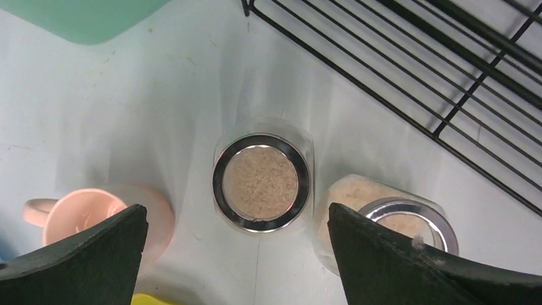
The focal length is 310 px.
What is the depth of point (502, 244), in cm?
28.3
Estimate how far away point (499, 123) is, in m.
0.28
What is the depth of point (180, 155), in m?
0.33
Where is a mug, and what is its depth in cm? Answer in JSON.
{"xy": [66, 216], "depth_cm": 26.5}
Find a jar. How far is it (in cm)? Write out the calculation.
Pixel: (264, 153)
Opposite edges: (212, 176), (313, 176)
Apparent size = 313 - 212 = 101 px
Physical size ~ 6.9 cm
Depth = focal length * physical size / apparent size = 310 * 6.9 / 101 = 21.2 cm
